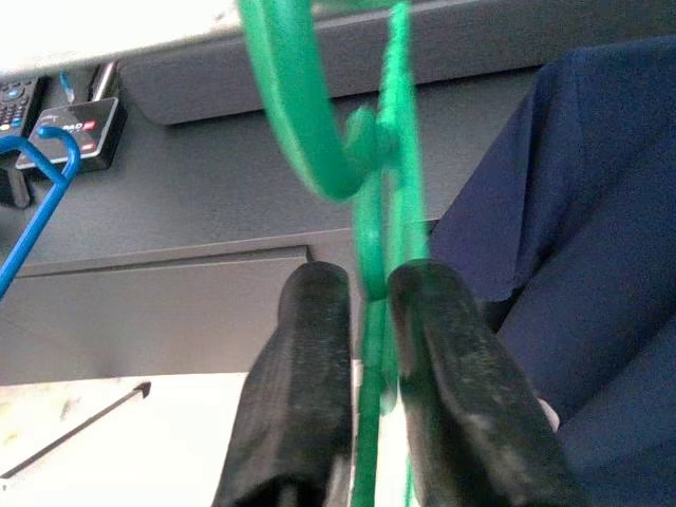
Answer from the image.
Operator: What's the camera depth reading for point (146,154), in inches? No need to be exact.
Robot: 18 inches
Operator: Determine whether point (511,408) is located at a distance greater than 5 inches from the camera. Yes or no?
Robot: no
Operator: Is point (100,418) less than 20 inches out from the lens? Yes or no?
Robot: no
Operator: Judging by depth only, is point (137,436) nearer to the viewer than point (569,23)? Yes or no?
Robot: no
